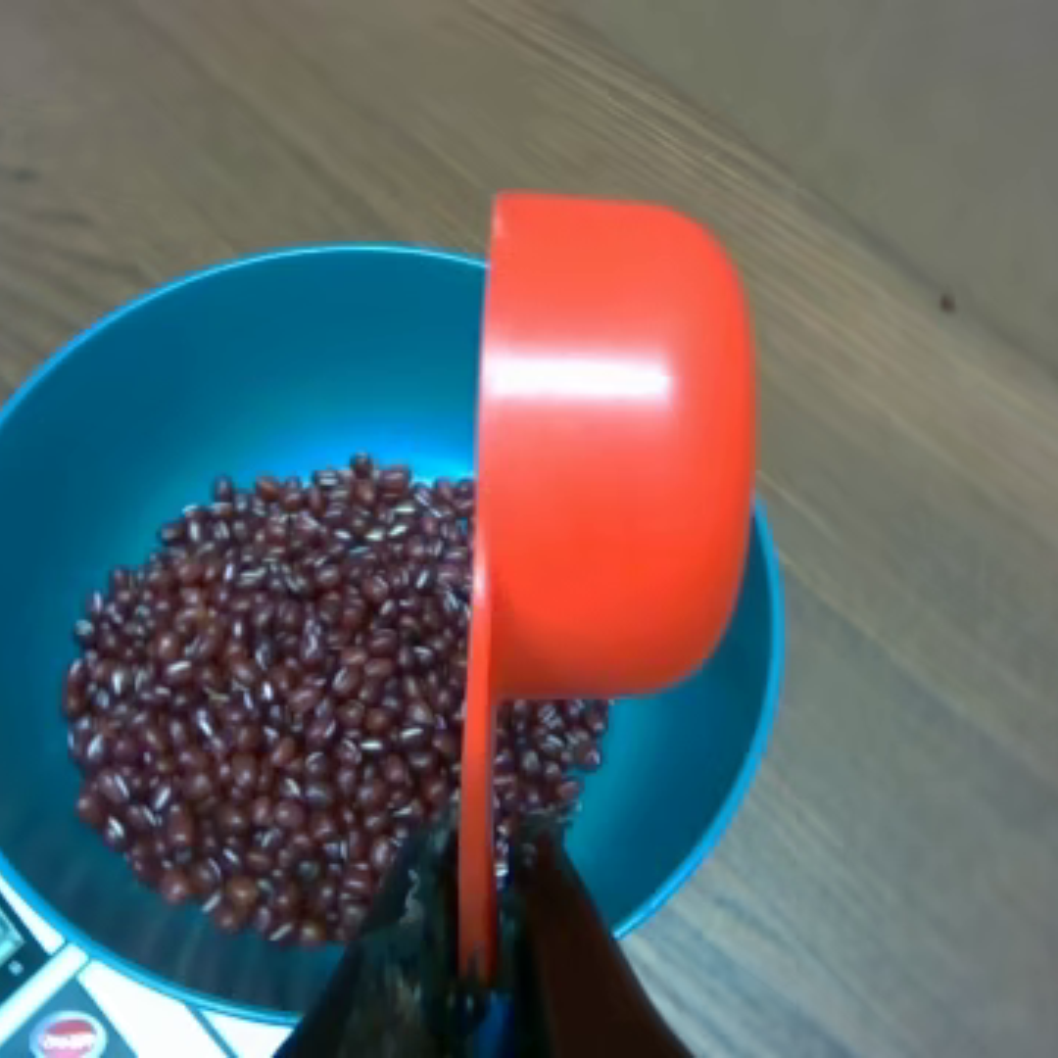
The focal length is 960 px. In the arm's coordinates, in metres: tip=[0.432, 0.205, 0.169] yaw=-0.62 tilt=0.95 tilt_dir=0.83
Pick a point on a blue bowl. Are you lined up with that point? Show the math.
Blue bowl: pixel (289, 362)
Where the gripper would land if lowered straight down: (399, 988)
Offset right in the image ~ -0.041 m
Offset up in the image ~ 0.140 m
Image right, in the arm's axes = (cos(yaw), sin(yaw)) = (cos(-0.62), sin(-0.62)) = (0.814, -0.581)
Image up, in the arm's axes = (-sin(yaw), cos(yaw)) = (0.581, 0.814)
Move = offset right * image right + offset up * image up = -0.041 * (0.814, -0.581) + 0.140 * (0.581, 0.814) = (0.048, 0.138) m
Goal = tip + move = (0.432, 0.205) + (0.048, 0.138) = (0.480, 0.343) m
Distance to move = sqrt(0.048**2 + 0.138**2) = 0.146 m
Lined up (within 0.02 m)? 0.146 >= 0.02, so no
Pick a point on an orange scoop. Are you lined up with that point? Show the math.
Orange scoop: pixel (615, 415)
Where the gripper would land if lowered straight down: (399, 988)
Offset right in the image ~ 0.007 m
Offset up in the image ~ 0.039 m
Image right, in the arm's axes = (cos(yaw), sin(yaw)) = (cos(-0.62), sin(-0.62)) = (0.814, -0.581)
Image up, in the arm's axes = (-sin(yaw), cos(yaw)) = (0.581, 0.814)
Move = offset right * image right + offset up * image up = 0.007 * (0.814, -0.581) + 0.039 * (0.581, 0.814) = (0.028, 0.028) m
Goal = tip + move = (0.432, 0.205) + (0.028, 0.028) = (0.460, 0.233) m
Distance to move = sqrt(0.028**2 + 0.028**2) = 0.040 m
Lined up (within 0.02 m)? 0.040 >= 0.02, so no
